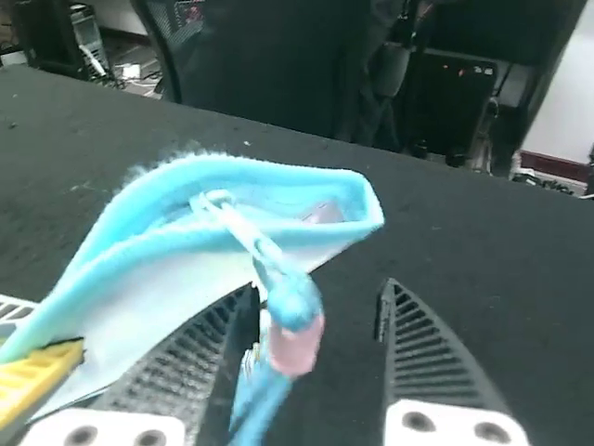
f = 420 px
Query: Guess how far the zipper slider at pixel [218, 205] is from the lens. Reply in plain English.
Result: Estimated at 144 millimetres.
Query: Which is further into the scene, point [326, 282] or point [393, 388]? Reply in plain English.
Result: My answer is point [326, 282].
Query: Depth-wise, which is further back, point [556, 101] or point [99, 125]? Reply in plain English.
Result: It's point [556, 101].
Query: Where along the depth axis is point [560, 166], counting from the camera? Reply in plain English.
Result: Approximately 1483 millimetres.
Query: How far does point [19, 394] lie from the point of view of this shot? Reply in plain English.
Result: Approximately 124 millimetres.
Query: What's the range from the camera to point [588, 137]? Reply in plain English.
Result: About 1423 millimetres from the camera.
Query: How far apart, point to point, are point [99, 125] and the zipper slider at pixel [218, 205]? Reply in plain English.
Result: My estimate is 393 millimetres.
